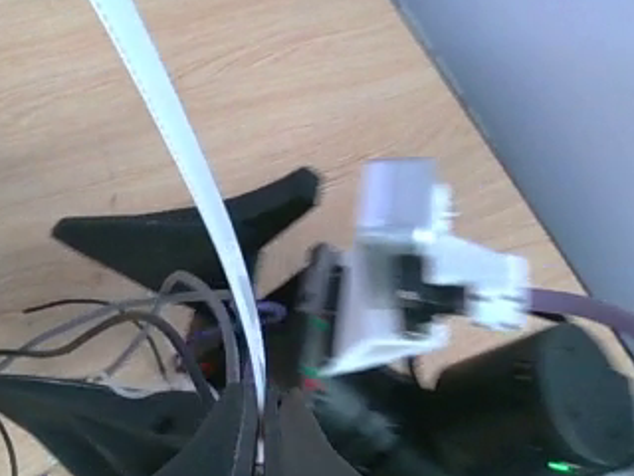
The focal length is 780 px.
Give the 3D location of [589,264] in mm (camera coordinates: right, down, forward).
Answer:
(286, 30, 840)

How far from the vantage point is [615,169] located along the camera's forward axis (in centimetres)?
79.4

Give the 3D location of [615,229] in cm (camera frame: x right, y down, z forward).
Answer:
(30.1, -0.7, 81.2)

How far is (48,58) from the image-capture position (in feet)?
1.765

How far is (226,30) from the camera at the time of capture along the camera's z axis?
0.653 meters

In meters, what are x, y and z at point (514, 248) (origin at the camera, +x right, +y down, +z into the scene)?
(0.182, 0.012, 0.738)

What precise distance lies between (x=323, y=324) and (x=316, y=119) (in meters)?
0.394

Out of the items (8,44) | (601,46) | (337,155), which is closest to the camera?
(8,44)

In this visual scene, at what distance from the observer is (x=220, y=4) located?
66.2 cm

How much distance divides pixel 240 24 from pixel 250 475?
0.610 metres

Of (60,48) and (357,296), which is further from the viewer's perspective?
(60,48)

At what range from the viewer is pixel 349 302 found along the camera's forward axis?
0.294 metres

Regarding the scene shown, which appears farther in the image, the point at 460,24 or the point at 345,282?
the point at 460,24

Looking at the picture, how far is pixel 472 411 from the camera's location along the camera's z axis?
305 millimetres

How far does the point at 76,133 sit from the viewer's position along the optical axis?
1.716 feet

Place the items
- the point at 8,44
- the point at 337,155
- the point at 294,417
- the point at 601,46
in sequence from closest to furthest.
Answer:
the point at 294,417 → the point at 8,44 → the point at 337,155 → the point at 601,46

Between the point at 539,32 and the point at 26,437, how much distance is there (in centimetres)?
62.4

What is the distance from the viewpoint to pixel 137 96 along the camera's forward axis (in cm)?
56.8

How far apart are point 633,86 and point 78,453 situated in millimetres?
646

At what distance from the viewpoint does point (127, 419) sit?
27.1 centimetres

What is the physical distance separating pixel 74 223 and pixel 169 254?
45 millimetres

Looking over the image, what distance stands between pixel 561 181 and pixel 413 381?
0.546 metres
